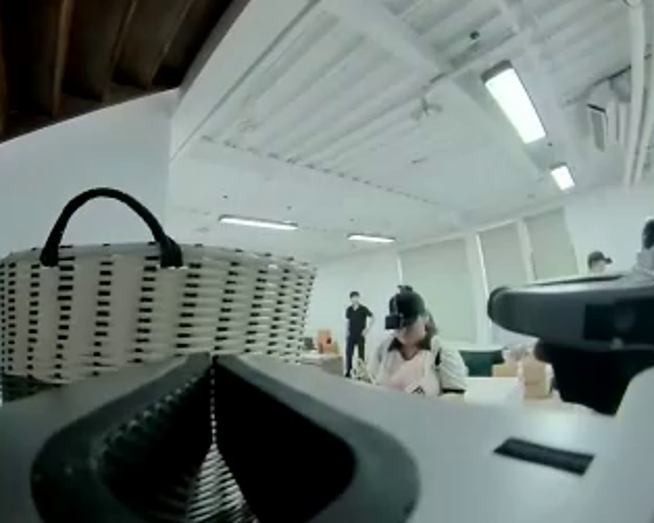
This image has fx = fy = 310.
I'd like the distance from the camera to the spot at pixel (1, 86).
62.8 cm
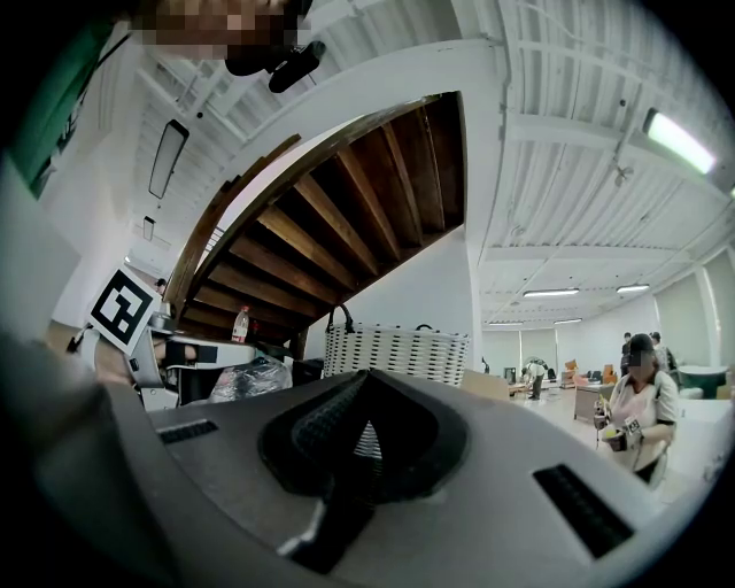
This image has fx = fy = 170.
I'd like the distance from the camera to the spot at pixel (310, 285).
155.4 cm
